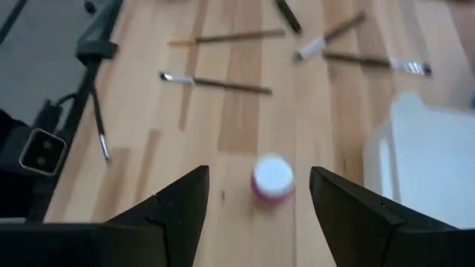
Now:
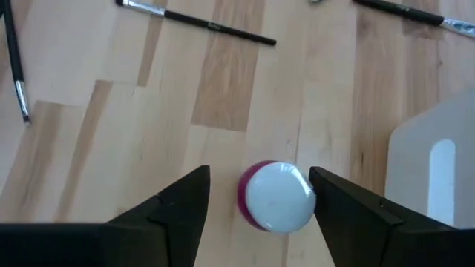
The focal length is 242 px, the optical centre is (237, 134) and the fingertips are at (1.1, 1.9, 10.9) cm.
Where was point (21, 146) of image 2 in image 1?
[104, 179]
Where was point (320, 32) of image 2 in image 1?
[303, 80]
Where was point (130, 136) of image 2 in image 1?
[175, 165]
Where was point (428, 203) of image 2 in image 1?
[382, 186]
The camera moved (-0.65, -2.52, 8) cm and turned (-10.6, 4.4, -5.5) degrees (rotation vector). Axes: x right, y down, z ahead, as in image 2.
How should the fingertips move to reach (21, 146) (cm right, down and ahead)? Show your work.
Match in image 1: (104, 179)
Lens distortion: small
With the camera's turn undone = (104, 179) rotated by (10.6, -4.4, 5.5) degrees = (79, 121)
Shift in x = 79 - 21 = 58 px
Pixels from centre = 79 - 237 = -158 px
Depth = (focal length · move right - pixels from centre · move ahead) / shift = (242 · (-0.65) - (-158) · 8) / 58 = (-157.3 - (-1264)) / 58 = 1106.7 / 58 = 19.1 cm
Right of the camera ≈ -17.3 cm
Down from the camera ≈ 0.9 cm
From the fingertips = (right, down, depth) - fingertips = (-17.3, 0.9, 19.1) - (1.1, 1.9, 10.9) = (-18.4, -1.0, 8.2) cm
Would closing now pinch that exact spot? no
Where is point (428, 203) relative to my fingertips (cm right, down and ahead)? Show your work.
Match in image 1: (382, 186)
Lens distortion: small
With the camera's turn undone = (382, 186) rotated by (10.6, -4.4, 5.5) degrees = (351, 151)
Shift in x = 351 - 428 = -77 px
Pixels from centre = 351 - 237 = 114 px
Depth = (focal length · move right - pixels from centre · move ahead) / shift = (242 · (-0.65) - 114 · 8) / (-77) = (-157.3 - 912) / (-77) = -1069.3 / (-77) = 13.9 cm
Right of the camera = (x - centre x) · depth / focal length = (428 - 237) · 13.9 / 242 = 11.0 cm
Down from the camera = (y - centre y) · depth / focal length = (203 - 134) · 13.9 / 242 = 4.0 cm
From the fingertips = (right, down, depth) - fingertips = (11.0, 4.0, 13.9) - (1.1, 1.9, 10.9) = (9.9, 2.1, 3.0) cm
Would closing now pinch that exact spot? no
